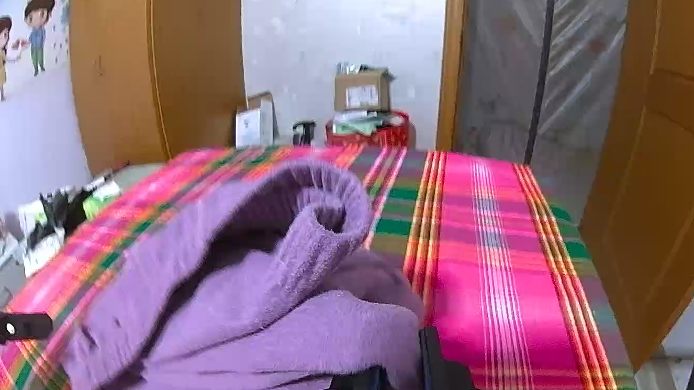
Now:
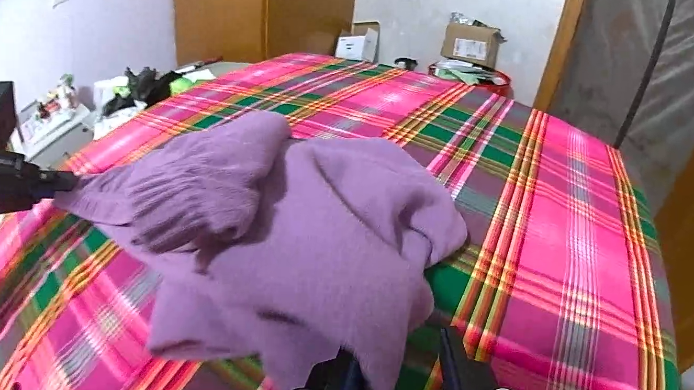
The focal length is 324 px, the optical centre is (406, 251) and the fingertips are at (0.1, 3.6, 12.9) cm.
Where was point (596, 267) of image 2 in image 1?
[521, 321]
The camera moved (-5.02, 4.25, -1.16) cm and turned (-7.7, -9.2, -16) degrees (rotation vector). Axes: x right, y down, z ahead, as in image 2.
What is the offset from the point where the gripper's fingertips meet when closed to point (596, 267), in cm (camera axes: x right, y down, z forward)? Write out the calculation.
Match in image 1: (521, 321)
Lens distortion: too large to triangulate
Depth by eye ≈ 24.6 cm
Right of the camera ≈ 16.5 cm
Down from the camera ≈ 1.4 cm
Offset = (right, down, depth) - fingertips = (16.5, 1.4, 24.6) - (0.1, 3.6, 12.9) = (16.4, -2.2, 11.7) cm
Between the fingers? no
